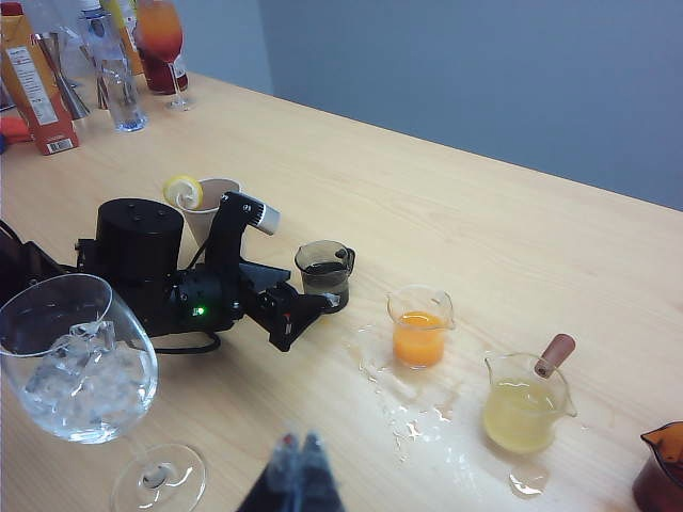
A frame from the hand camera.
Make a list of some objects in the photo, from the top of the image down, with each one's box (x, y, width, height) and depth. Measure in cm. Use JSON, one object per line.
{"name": "clear plastic bottle", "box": [79, 0, 68, 131], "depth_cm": 88.0}
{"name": "orange cocktail glass", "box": [137, 0, 56, 110], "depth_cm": 97.7}
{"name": "orange juice carton", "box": [0, 2, 79, 153], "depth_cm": 78.3}
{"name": "metal jigger", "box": [32, 32, 58, 87], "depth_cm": 84.4}
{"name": "dark red bottle", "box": [136, 34, 52, 61], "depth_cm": 105.5}
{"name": "metal jigger", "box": [80, 45, 28, 65], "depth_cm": 92.6}
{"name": "glass of orange juice", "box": [387, 285, 68, 84], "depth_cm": 47.5}
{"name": "glass of yellow liquid", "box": [482, 353, 95, 101], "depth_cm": 42.2}

